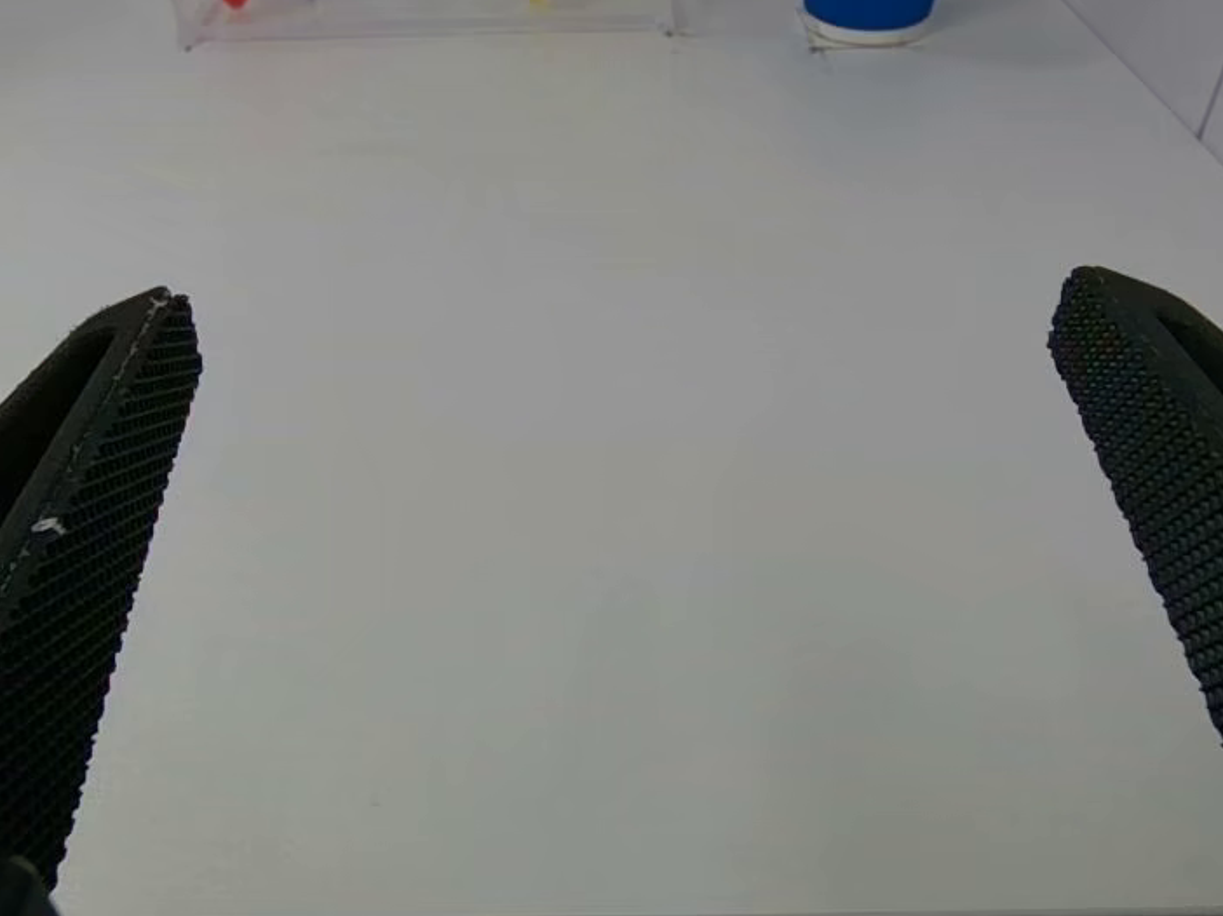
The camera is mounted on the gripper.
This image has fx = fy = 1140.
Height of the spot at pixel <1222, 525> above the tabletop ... 14.3 cm
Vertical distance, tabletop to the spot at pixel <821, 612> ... 0.0 cm
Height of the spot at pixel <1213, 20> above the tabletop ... 4.2 cm
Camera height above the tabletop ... 21.3 cm
